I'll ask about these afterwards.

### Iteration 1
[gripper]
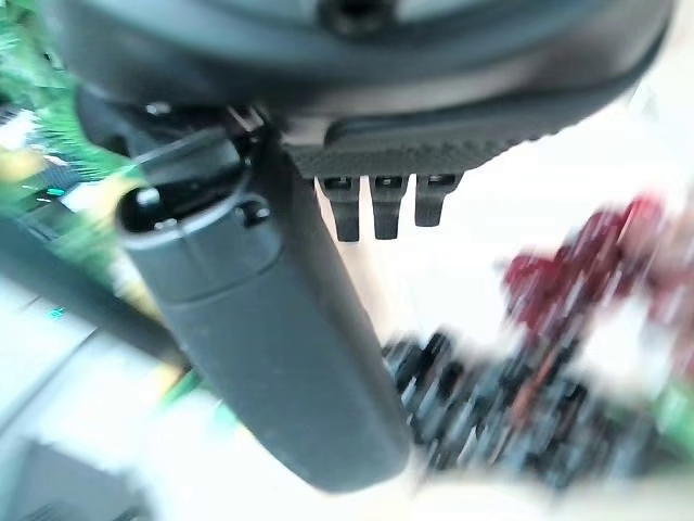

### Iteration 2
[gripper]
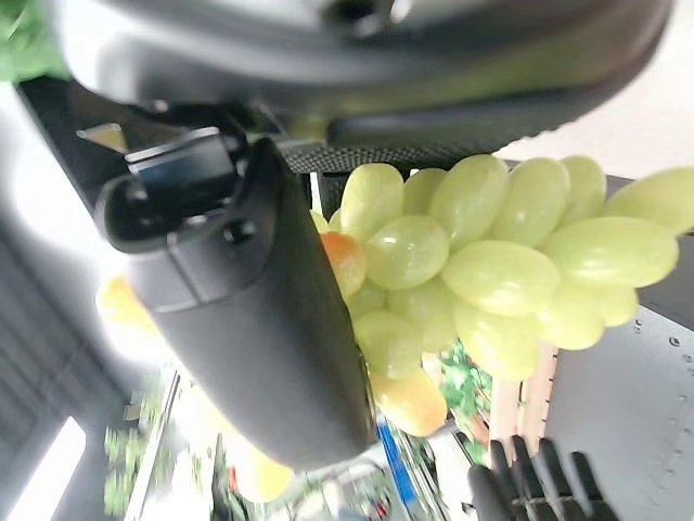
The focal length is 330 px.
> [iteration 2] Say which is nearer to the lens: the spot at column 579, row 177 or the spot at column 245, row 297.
the spot at column 245, row 297
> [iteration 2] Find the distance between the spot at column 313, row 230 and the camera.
about 0.067 m
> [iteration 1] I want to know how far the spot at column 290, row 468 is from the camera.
about 0.085 m
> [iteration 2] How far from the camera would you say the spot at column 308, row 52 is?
about 0.044 m
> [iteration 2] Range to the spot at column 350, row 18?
about 0.041 m
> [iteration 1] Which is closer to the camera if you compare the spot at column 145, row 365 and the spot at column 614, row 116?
the spot at column 145, row 365
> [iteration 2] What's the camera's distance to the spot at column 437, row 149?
about 0.113 m
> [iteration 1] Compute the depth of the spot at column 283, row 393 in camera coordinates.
about 0.071 m
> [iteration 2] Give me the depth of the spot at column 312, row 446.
about 0.081 m
